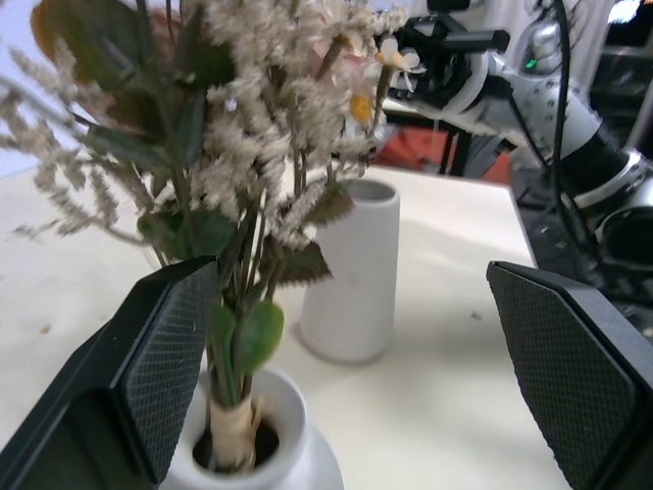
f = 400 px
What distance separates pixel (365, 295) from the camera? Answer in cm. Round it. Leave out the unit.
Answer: 31
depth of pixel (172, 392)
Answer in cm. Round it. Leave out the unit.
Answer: 7
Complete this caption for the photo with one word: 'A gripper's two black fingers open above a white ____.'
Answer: Table
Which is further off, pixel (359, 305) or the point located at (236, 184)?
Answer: pixel (359, 305)
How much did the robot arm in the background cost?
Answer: The photo can't tell us what the robot arm cost.
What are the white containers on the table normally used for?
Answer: Holding flowers
